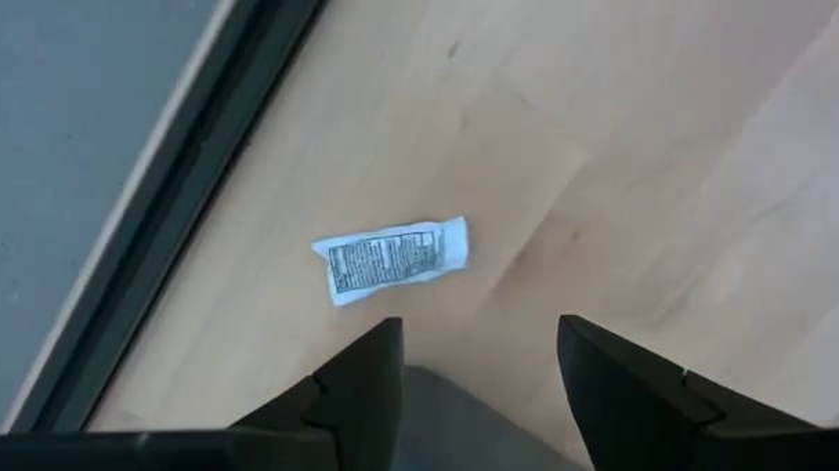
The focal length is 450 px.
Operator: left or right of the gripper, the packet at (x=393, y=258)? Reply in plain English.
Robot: Going by the photo, left.
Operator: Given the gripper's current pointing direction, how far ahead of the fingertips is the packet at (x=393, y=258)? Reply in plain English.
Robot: Around 6.9 cm to go.
